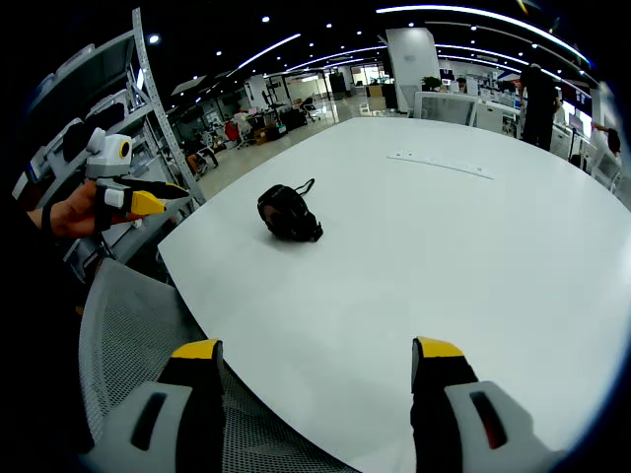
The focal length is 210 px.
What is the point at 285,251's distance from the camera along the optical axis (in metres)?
0.335

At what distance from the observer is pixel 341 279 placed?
0.270m

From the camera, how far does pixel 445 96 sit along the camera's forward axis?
735mm

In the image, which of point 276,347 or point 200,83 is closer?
point 276,347

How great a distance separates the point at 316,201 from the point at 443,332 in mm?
336

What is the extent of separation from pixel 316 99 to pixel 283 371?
6621 millimetres

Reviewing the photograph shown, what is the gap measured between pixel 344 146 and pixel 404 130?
0.287 meters

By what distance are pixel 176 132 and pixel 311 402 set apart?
648.7 centimetres

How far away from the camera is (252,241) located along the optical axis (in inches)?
14.80

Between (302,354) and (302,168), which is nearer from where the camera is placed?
(302,354)

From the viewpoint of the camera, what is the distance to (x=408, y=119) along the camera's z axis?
0.854 m

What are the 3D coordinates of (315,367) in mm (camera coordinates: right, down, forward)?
(-4, 130, 192)

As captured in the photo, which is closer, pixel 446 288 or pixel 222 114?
pixel 446 288

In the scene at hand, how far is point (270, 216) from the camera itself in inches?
12.94

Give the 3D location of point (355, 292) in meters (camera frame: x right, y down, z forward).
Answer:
(0.045, 0.060, 0.250)

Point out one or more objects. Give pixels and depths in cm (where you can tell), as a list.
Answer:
- mesh chair [129, 335]
- tape measure [288, 212]: 30.4 cm

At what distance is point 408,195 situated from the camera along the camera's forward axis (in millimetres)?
369

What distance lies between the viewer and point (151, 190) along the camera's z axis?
0.246 meters
